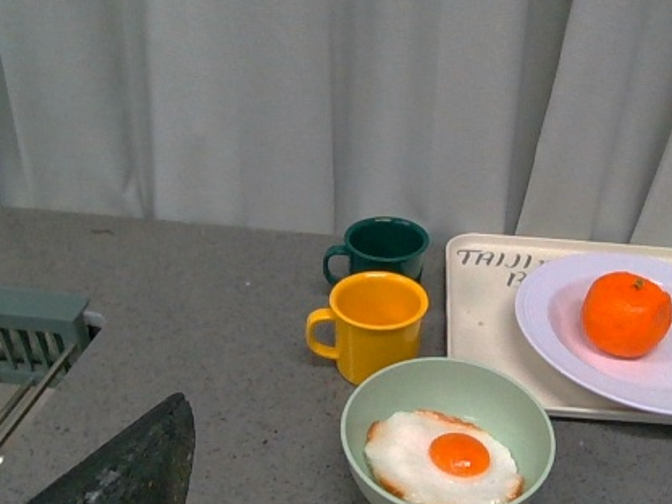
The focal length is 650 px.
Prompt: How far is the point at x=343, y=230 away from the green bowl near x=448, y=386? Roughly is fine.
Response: around 332 millimetres

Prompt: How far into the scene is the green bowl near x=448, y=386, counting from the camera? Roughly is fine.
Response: around 456 millimetres

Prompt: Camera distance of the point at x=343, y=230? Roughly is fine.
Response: around 756 millimetres

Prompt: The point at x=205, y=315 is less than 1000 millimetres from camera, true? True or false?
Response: true

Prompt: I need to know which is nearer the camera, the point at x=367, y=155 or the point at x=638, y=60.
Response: the point at x=638, y=60

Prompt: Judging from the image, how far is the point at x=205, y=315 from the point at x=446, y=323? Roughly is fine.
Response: around 224 millimetres

